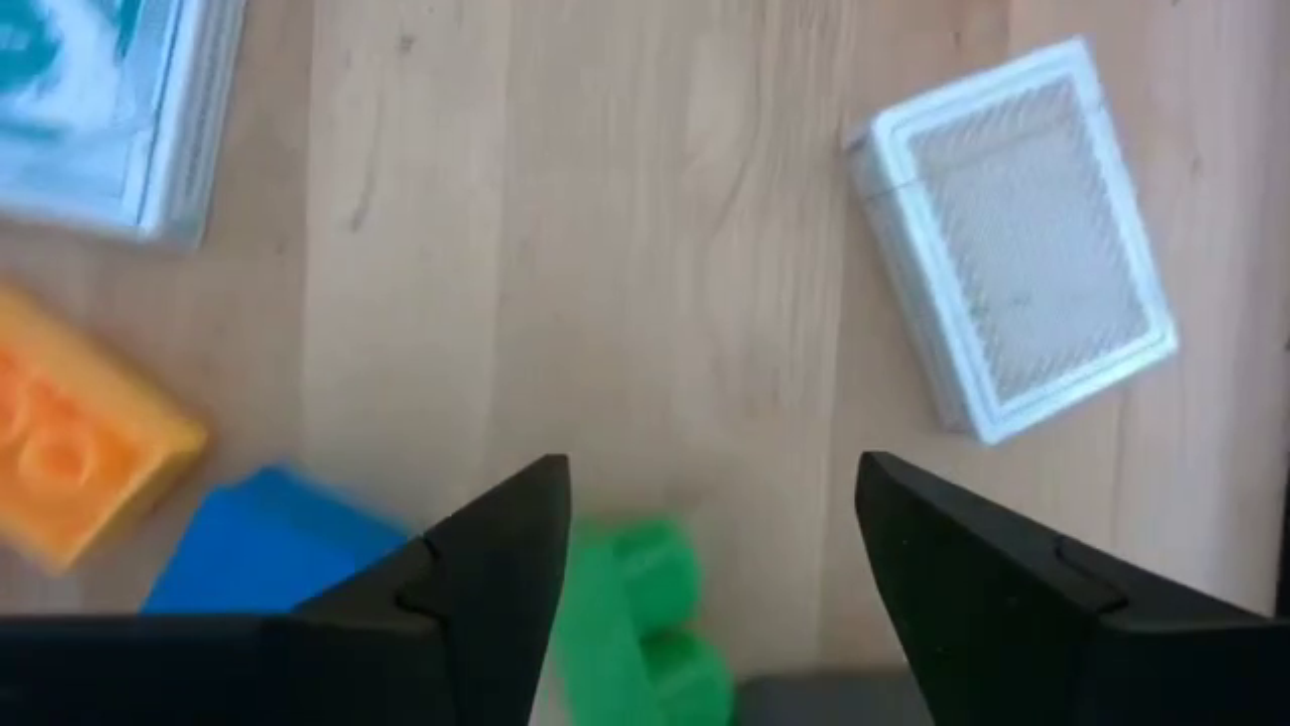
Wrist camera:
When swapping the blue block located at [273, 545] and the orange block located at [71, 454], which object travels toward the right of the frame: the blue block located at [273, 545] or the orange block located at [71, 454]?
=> The orange block
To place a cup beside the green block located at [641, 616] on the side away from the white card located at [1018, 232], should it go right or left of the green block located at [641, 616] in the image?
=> Left
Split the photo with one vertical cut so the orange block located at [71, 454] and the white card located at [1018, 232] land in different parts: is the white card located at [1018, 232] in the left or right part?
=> Right
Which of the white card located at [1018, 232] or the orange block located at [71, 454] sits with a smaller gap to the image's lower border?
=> The orange block
